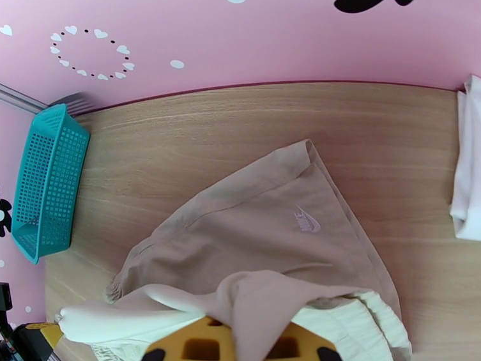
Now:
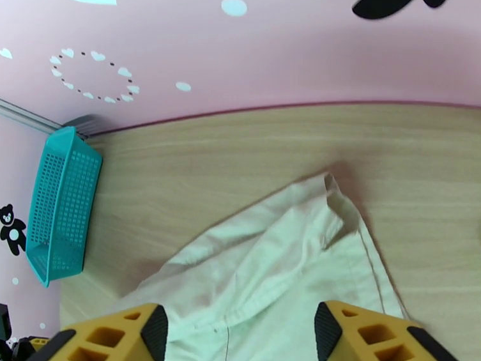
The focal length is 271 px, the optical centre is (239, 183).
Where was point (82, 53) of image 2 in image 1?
[85, 30]
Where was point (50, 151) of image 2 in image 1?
[36, 131]
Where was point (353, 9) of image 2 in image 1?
[335, 3]
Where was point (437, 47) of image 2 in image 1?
[404, 36]
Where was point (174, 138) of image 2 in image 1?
[163, 112]
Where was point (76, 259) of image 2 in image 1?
[64, 234]
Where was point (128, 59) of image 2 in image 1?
[130, 37]
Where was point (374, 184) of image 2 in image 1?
[348, 149]
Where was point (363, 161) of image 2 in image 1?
[338, 130]
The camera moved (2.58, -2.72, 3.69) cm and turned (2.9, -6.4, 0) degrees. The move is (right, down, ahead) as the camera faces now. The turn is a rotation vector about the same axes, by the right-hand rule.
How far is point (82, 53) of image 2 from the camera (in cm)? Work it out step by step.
In image 1: (85, 30)
Lens distortion: too large to triangulate
Depth by eye ≈ 27.9 cm
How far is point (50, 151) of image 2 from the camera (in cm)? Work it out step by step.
In image 1: (36, 131)
Lens distortion: too large to triangulate
Depth by eye ≈ 59.7 cm
